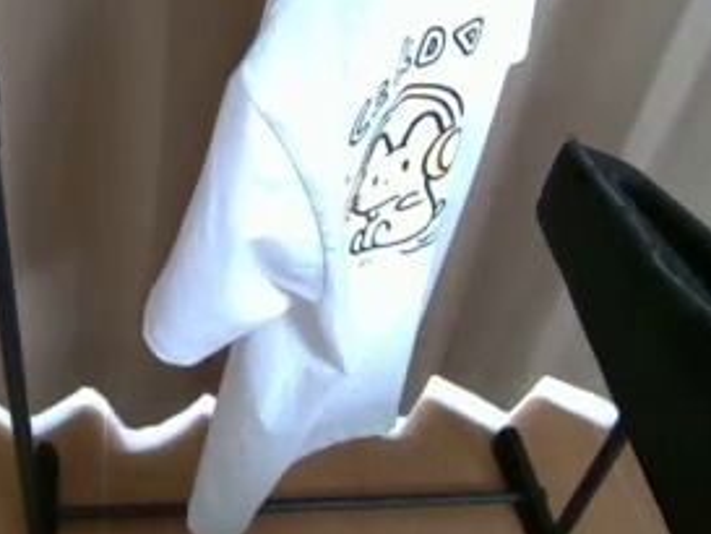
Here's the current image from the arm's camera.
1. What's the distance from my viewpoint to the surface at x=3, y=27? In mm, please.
859 mm
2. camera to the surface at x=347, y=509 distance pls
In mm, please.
1373 mm
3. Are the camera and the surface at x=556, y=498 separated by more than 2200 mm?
No
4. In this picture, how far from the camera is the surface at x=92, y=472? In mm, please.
1339 mm
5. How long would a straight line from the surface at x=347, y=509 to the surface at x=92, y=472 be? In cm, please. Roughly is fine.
40 cm
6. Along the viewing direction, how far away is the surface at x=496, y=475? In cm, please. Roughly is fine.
148 cm
